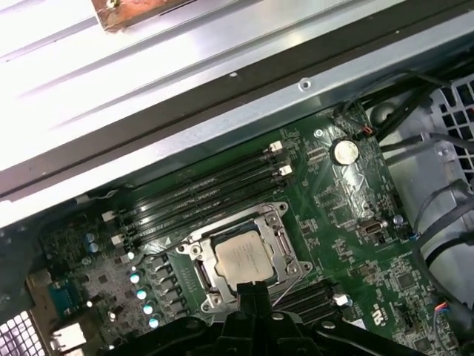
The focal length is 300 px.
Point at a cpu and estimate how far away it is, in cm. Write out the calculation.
Pixel: (244, 256)
Endpoints: (216, 270), (267, 251)
Apparent size = √((267 - 216)² + (270 - 251)²) = 54 px
Actual size ≈ 4.5 cm
Depth = focal length · actual size / apparent size = 300 · 4.5 / 54 = 25.0 cm
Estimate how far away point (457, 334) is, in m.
0.26
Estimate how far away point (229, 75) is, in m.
0.10
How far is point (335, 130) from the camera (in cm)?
25.0
